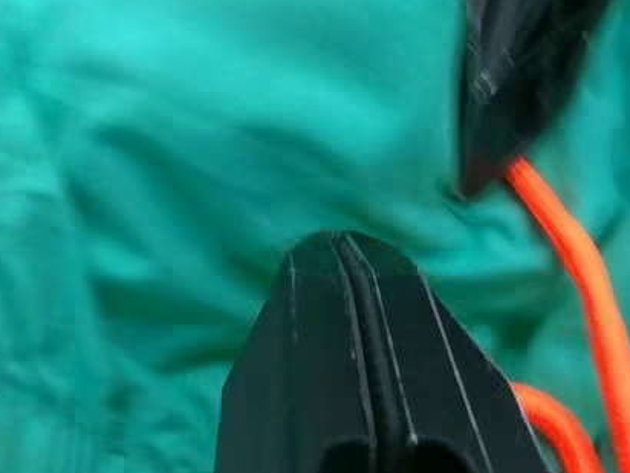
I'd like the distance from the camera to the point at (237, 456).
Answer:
Along the camera's viewing axis, the point at (237, 456) is 61 mm out.
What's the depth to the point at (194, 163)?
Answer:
The point at (194, 163) lies at roughly 90 mm from the camera.
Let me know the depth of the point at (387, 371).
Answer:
Relative to the camera, the point at (387, 371) sits at a depth of 64 mm.
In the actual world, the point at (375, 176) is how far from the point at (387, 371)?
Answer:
Going straight from the point at (375, 176) to the point at (387, 371) covers 37 mm.
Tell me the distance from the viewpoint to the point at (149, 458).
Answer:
Seen from the camera, the point at (149, 458) lies at a depth of 90 mm.
